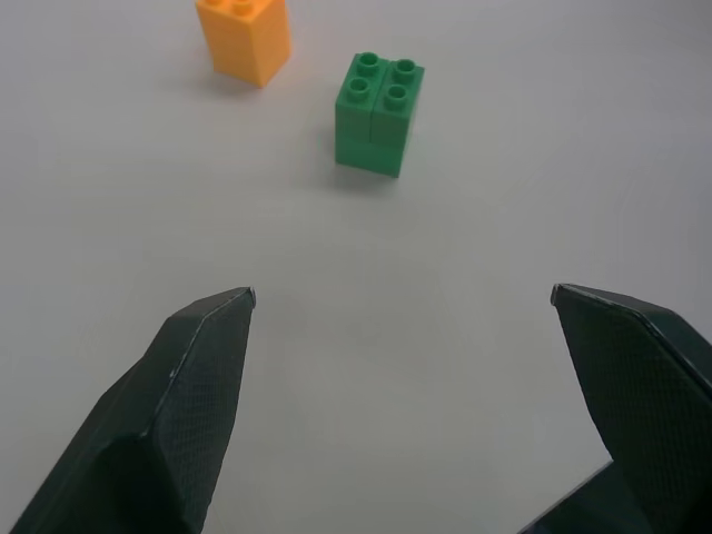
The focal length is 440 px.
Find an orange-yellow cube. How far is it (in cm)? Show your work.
Position in the image: (244, 40)
Edges: (207, 43), (290, 43)
Apparent span = 290 − 207 = 83 px
True span ≈ 4.2 cm
Distance = focal length × true span ÷ apparent span = 440 × 4.2 ÷ 83 = 22.3 cm
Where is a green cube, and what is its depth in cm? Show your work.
Position in the image: (377, 114)
Edges: (359, 168), (386, 60)
Apparent span = √((386 − 359)² + (168 − 60)²) = 111 px
True span ≈ 4.7 cm
Distance = focal length × true span ÷ apparent span = 440 × 4.7 ÷ 111 = 18.6 cm
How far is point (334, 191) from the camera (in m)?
0.20
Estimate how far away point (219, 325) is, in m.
0.08
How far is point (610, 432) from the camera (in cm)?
7.8
